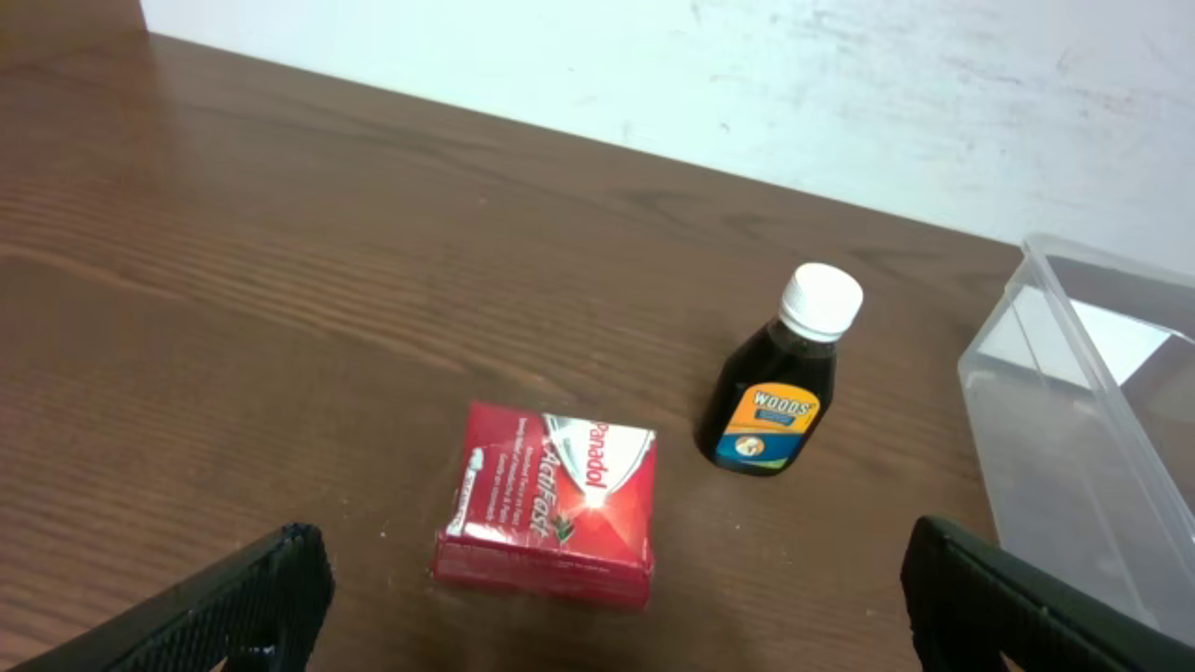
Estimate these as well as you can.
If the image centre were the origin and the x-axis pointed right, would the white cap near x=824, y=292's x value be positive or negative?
positive

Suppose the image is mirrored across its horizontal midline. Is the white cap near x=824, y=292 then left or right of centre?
right

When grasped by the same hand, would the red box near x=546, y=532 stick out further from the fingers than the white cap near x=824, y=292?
yes

